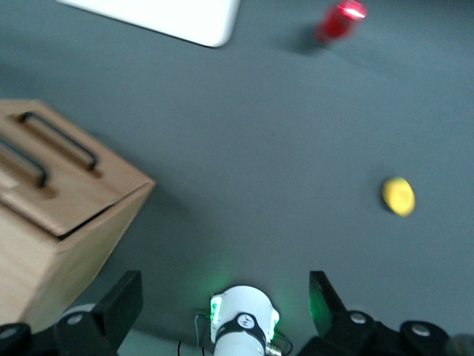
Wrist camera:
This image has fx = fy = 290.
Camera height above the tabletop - 0.643 m.
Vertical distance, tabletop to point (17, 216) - 0.330 m.
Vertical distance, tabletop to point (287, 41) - 0.000 m.
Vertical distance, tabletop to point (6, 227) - 0.340 m.
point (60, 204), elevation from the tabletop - 0.289 m.
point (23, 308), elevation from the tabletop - 0.340 m.
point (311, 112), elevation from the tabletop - 0.000 m.
